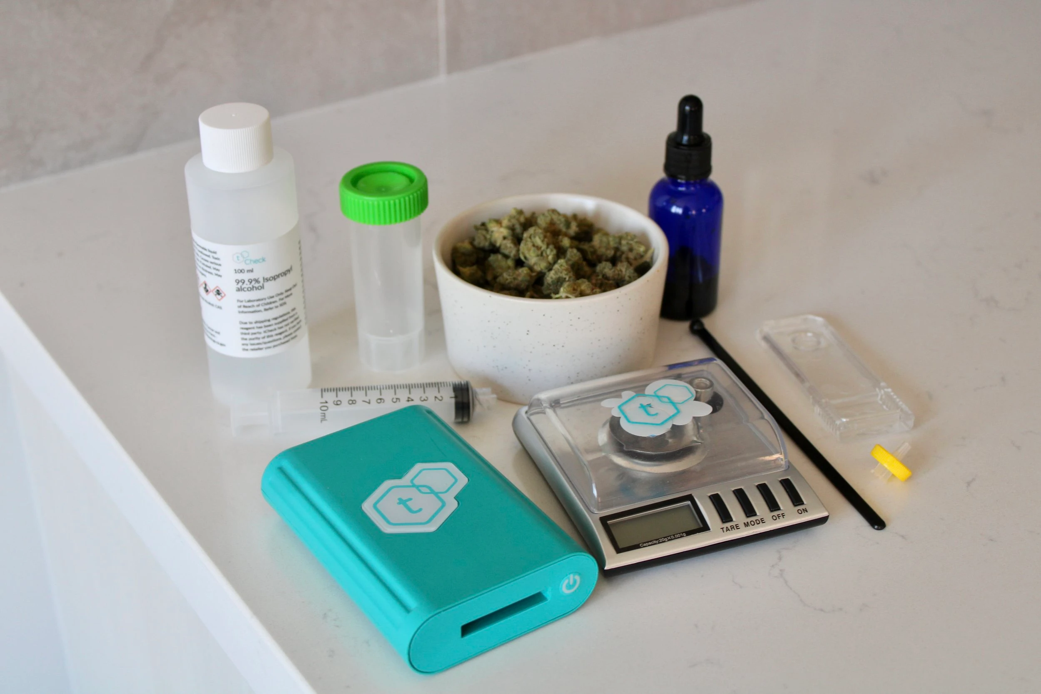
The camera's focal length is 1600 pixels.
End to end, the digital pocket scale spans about 12.0 cm.
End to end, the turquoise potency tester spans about 11.2 cm.
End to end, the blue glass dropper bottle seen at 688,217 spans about 9.5 cm.
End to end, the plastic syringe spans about 10.5 cm.
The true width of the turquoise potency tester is 6.9 cm.
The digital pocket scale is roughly 7.6 cm across.
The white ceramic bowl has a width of 8.8 cm.
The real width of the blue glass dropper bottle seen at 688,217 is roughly 3.0 cm.
